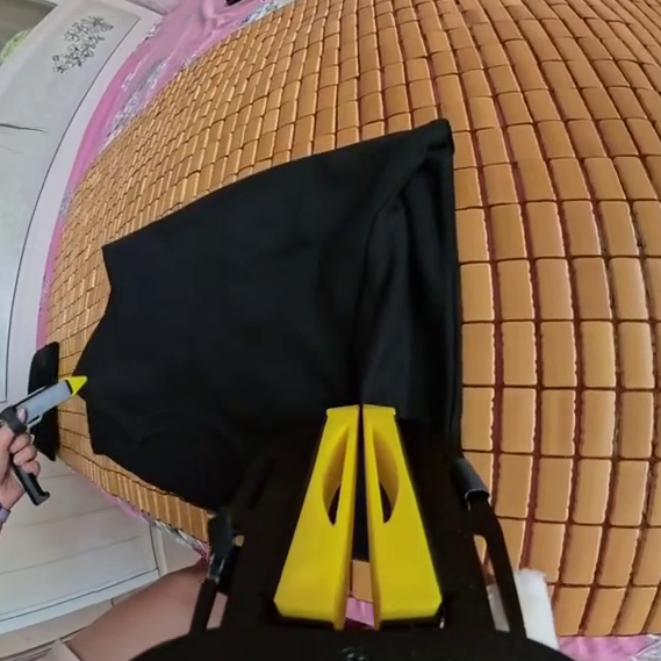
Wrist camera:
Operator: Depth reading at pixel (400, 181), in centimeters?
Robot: Looks like 23.1 cm.
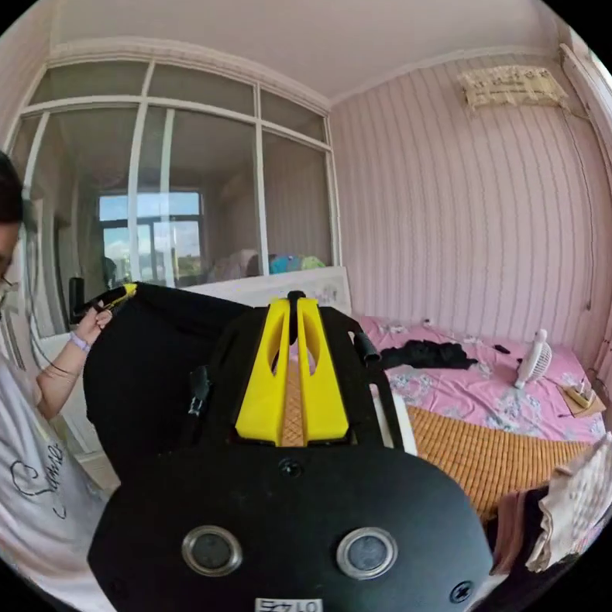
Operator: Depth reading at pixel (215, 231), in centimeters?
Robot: Looks like 152.7 cm.
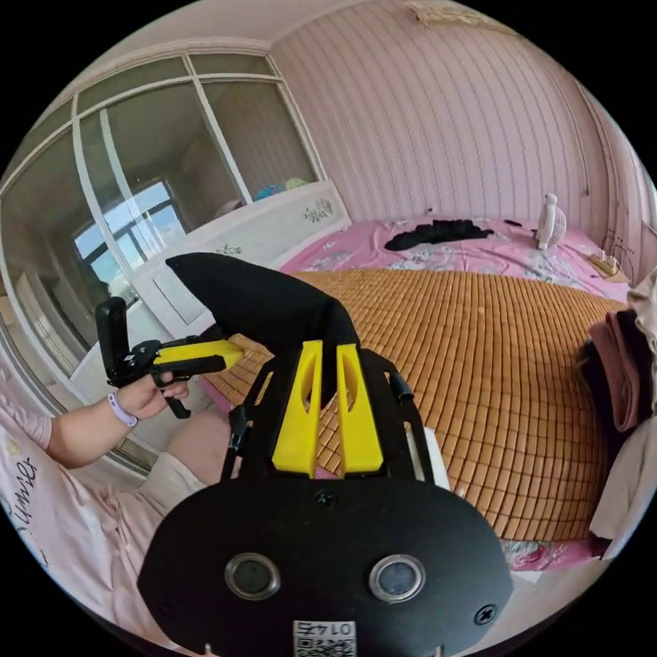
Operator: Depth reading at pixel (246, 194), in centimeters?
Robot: Looks like 128.5 cm.
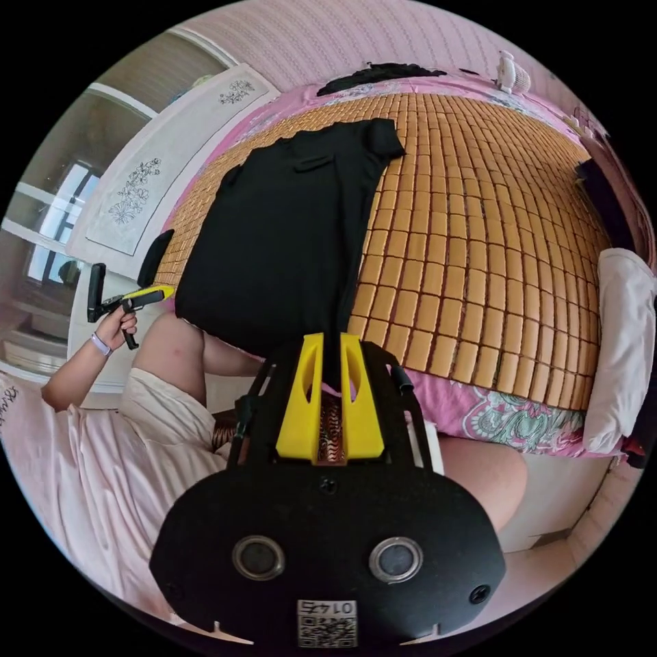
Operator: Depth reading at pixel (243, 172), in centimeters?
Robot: Looks like 42.2 cm.
